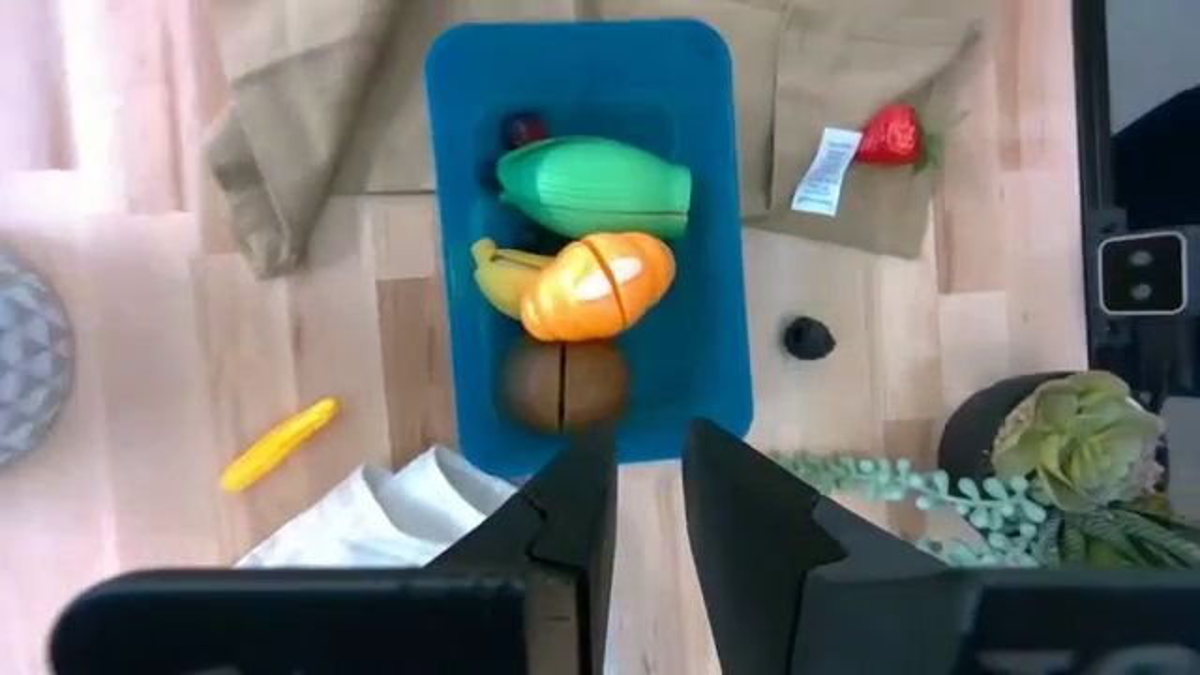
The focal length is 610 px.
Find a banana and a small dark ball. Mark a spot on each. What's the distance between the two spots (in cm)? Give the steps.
Banana: pixel (507, 269), depth ≈ 28.4 cm
Small dark ball: pixel (810, 344), depth ≈ 31.9 cm
Difference across the image ≈ 15.8 cm
Depth difference = 31.9 - 28.4 = 3.5 cm
Straight-line distance = sqrt(difference across the image^2 + depth difference^2) = sqrt(15.8^2 + 3.5^2) = 16.2 cm
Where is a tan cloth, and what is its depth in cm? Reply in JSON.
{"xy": [323, 124], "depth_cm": 29.1}
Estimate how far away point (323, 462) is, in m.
0.309
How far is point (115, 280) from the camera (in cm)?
29.3
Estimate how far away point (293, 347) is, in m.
0.305
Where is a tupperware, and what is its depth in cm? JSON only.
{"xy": [623, 81], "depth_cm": 28.3}
